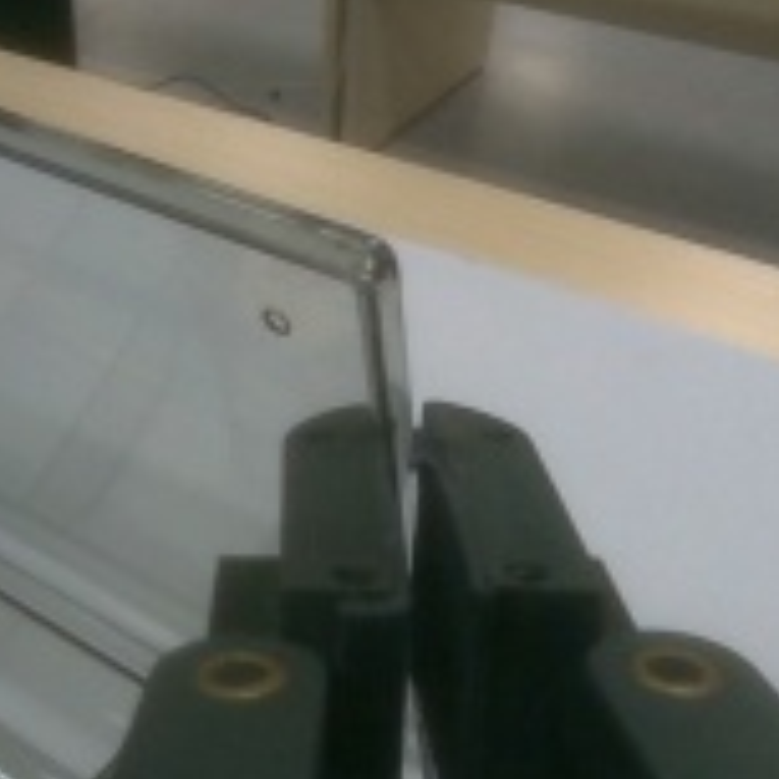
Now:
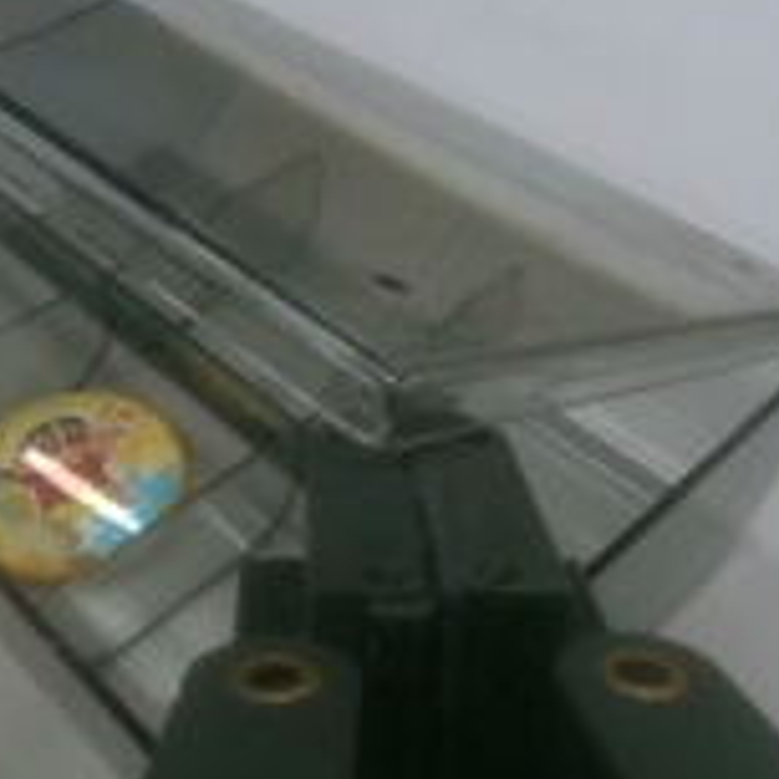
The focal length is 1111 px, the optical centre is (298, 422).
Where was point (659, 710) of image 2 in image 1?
on the gripper
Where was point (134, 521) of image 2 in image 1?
out of view
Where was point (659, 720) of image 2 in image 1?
on the gripper
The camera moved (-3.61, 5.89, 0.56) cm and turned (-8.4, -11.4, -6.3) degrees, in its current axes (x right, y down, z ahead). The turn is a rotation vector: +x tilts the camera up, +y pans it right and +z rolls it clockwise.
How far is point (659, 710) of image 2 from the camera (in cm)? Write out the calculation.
In image 1: it moves with the camera, so can't triangulate
Estimated depth ≈ 6.2 cm
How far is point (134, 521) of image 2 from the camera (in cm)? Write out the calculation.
In image 1: out of view, so can't triangulate
Estimated depth ≈ 20.7 cm
